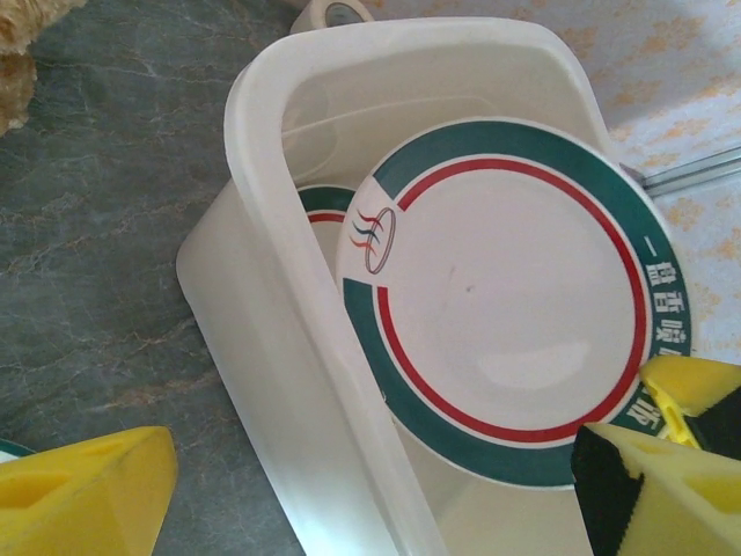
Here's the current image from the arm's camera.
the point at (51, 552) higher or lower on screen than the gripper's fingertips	lower
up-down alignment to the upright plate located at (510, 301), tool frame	3.4cm down
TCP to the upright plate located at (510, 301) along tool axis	12.6cm
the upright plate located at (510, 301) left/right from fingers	6.7cm right
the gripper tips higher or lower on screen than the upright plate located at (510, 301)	lower
